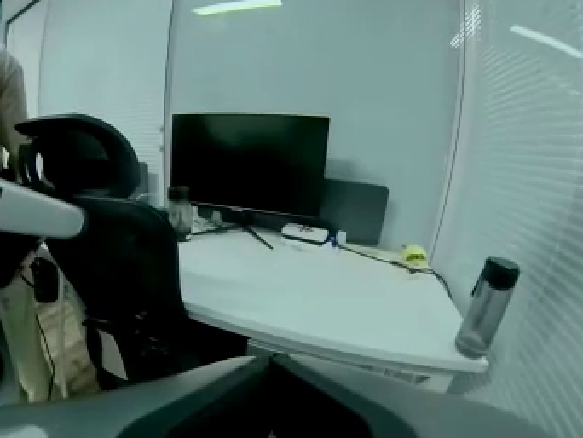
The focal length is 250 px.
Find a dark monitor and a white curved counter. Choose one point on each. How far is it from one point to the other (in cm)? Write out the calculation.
Dark monitor: at (249, 166), depth ≈ 90.6 cm
White curved counter: at (316, 295), depth ≈ 59.1 cm
Offset in the image plane ≈ 42.5 cm
Depth offset = 90.6 - 59.1 = 31.5 cm
Straight-line distance = √(offset in the image plane² + depth offset²) = √(42.5² + 31.5²) = 52.9 cm
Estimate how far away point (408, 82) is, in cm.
79.5
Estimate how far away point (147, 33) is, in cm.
104.7
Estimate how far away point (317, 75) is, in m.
0.89
